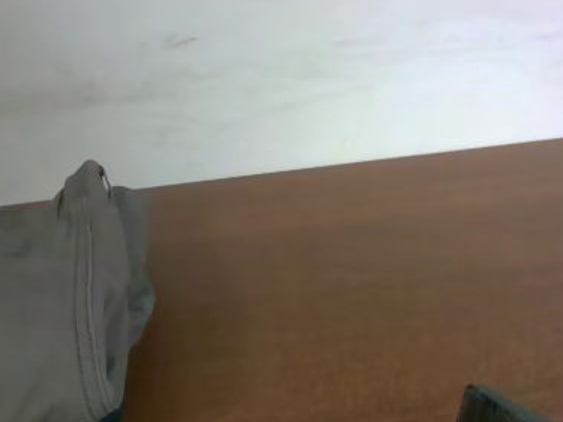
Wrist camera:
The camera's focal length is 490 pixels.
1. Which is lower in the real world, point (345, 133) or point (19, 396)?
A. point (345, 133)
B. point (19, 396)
A. point (345, 133)
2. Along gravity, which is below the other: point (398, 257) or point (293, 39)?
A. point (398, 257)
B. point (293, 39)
A. point (398, 257)
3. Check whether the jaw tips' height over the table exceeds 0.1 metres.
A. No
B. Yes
B. Yes
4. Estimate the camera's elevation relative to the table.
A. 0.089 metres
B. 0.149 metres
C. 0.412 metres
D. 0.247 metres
D. 0.247 metres
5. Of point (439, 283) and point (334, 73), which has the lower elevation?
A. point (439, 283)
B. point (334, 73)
A. point (439, 283)
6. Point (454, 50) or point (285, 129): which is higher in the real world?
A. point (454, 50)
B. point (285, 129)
A. point (454, 50)
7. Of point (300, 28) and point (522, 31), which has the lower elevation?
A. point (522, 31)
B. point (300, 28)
A. point (522, 31)
